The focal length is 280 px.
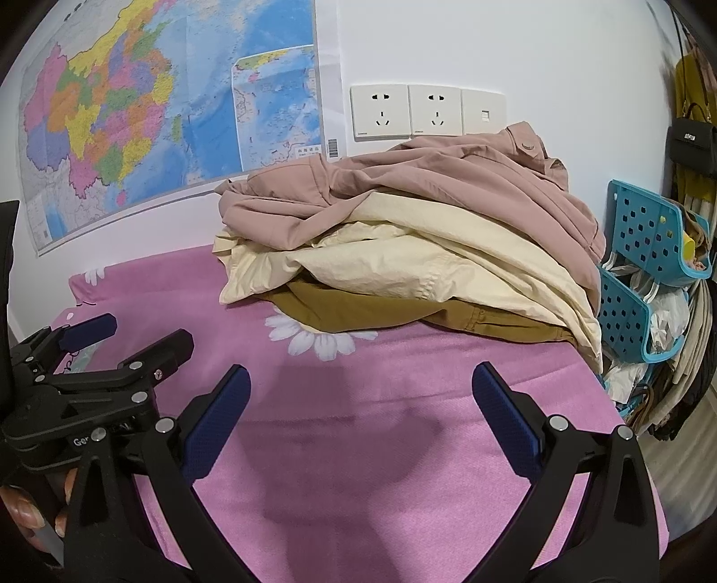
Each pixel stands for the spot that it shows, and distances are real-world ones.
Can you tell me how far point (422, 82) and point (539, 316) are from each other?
0.924 feet

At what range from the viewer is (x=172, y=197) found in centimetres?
29.4

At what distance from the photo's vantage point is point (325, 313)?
228mm

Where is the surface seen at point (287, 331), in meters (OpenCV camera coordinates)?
(-0.065, 0.034, 0.235)

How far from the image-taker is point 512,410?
75mm

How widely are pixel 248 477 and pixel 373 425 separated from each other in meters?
0.09

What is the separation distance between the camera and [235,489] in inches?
4.97

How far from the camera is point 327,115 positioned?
0.27 metres

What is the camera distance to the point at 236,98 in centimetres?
24.0

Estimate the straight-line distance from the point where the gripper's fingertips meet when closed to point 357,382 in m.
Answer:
0.07

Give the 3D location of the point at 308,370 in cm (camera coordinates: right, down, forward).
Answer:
(-4.1, 5.9, 20.3)

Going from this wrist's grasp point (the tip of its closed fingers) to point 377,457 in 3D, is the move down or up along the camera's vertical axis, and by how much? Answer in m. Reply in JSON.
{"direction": "down", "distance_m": 0.064}

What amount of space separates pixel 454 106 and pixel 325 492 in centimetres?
39.5

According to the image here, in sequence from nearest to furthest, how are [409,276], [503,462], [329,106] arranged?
[503,462] < [409,276] < [329,106]

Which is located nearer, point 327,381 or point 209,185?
point 327,381

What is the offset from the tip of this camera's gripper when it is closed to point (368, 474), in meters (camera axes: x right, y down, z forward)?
(0.003, 0.071, 0.010)

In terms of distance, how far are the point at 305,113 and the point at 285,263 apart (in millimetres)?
185

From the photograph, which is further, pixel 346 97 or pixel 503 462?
pixel 346 97

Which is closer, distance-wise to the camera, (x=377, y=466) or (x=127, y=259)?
(x=377, y=466)

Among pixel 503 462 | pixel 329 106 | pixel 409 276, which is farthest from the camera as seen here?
pixel 329 106

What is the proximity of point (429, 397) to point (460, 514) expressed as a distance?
0.09 m

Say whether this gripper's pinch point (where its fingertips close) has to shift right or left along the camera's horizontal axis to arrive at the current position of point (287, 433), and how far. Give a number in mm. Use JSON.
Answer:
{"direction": "left", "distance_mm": 50}

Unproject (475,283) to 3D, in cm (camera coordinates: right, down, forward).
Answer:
(8.0, -0.7, 18.4)

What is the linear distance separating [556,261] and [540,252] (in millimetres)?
17

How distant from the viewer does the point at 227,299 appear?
25.4cm

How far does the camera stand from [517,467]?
2.54 inches

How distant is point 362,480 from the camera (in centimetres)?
13.6
